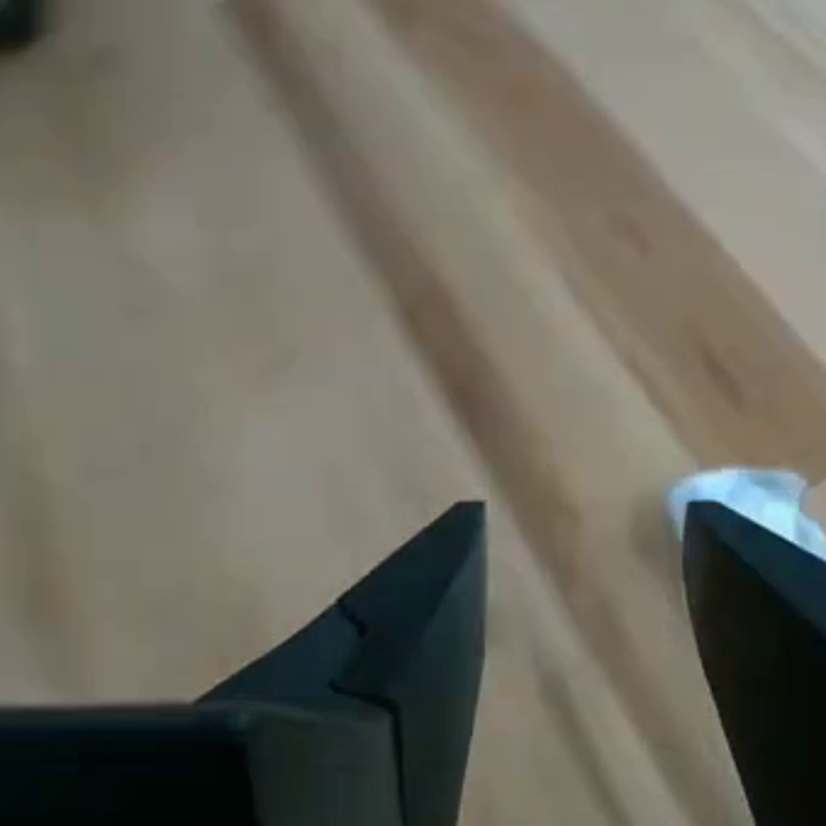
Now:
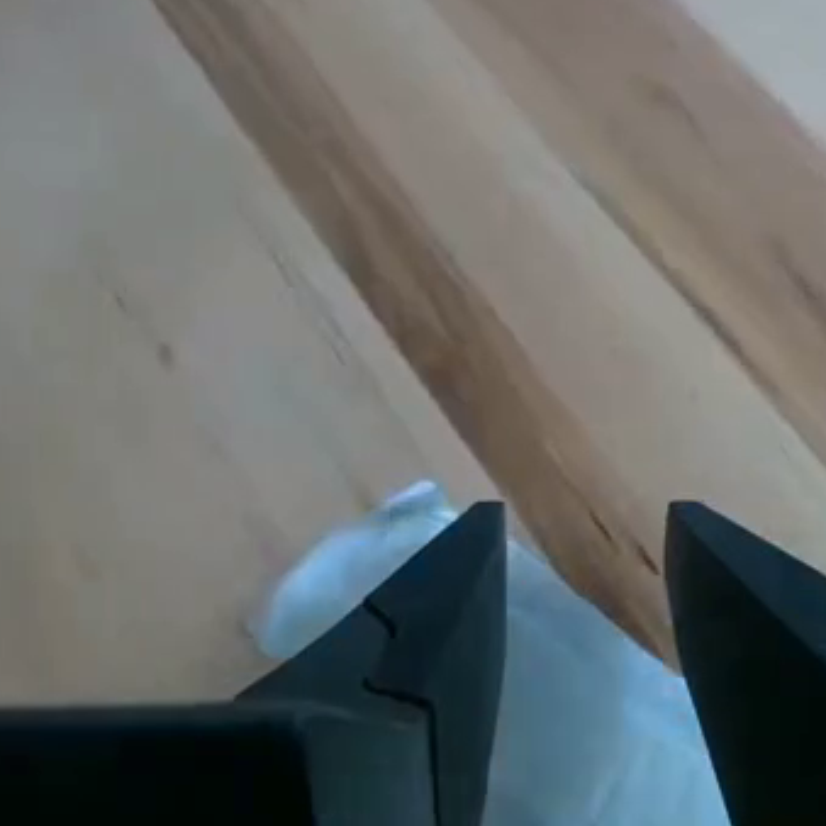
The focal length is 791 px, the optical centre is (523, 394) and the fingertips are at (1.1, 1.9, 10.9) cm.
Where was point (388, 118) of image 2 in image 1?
[443, 234]
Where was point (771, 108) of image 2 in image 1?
[702, 239]
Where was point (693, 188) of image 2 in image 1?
[642, 293]
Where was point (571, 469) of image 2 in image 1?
[544, 475]
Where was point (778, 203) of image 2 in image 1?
[700, 305]
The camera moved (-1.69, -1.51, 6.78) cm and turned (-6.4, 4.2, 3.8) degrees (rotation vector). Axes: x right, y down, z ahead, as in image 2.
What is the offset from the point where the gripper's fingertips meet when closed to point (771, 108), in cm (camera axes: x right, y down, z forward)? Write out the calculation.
In image 1: (702, 239)
Lens distortion: small
Corrected for the turn = (702, 239) rotated by (6.4, -4.2, -3.8) degrees = (633, 138)
Disparity in x = 633 - 771 = -138 px
Pixels from centre = 633 - 523 = 110 px
Depth = (focal length * move right - pixels from centre * move ahead) / disparity = (791 * (-1.69) - 110 * 6.78) / (-138) = (-1336.79 - 745.8) / (-138) = -2082.59 / (-138) = 15.1 cm
Right of the camera = (x - centre x) * depth / focal length = (771 - 523) * 15.1 / 791 = 4.7 cm
Down from the camera = (y - centre y) * depth / focal length = (108 - 394) * 15.1 / 791 = -5.5 cm
From the fingertips = (right, down, depth) - fingertips = (4.7, -5.5, 15.1) - (1.1, 1.9, 10.9) = (3.6, -7.4, 4.2) cm
Would the fingertips close on that exact spot? no
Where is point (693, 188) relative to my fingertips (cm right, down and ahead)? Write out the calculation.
In image 1: (642, 293)
Lens distortion: small
Corrected for the turn = (642, 293) rotated by (6.4, -4.2, -3.8) degrees = (575, 197)
Disparity in x = 575 - 693 = -118 px
Pixels from centre = 575 - 523 = 52 px
Depth = (focal length * move right - pixels from centre * move ahead) / disparity = (791 * (-1.69) - 52 * 6.78) / (-118) = (-1336.79 - 352.56) / (-118) = -1689.35 / (-118) = 14.3 cm
Right of the camera = (x - centre x) * depth / focal length = (693 - 523) * 14.3 / 791 = 3.1 cm
Down from the camera = (y - centre y) * depth / focal length = (188 - 394) * 14.3 / 791 = -3.7 cm
From the fingertips = (right, down, depth) - fingertips = (3.1, -3.7, 14.3) - (1.1, 1.9, 10.9) = (2.0, -5.6, 3.4) cm
Would the fingertips close on that exact spot? no
